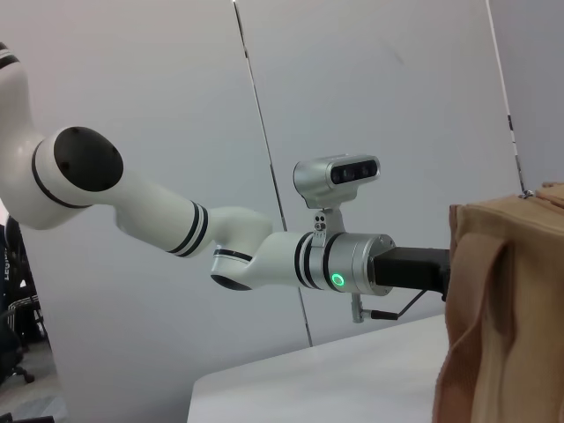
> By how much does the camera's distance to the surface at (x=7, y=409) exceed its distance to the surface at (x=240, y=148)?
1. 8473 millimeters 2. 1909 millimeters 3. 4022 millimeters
2
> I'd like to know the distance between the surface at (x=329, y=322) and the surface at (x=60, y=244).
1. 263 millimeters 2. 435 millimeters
2
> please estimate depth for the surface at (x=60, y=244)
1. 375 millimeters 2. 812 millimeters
2
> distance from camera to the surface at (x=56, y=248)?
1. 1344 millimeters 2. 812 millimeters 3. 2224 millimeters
2
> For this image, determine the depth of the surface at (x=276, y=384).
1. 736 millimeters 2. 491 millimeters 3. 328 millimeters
1
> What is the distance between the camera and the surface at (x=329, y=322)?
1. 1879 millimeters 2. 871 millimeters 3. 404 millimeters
2
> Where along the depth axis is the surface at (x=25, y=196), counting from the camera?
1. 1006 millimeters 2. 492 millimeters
2
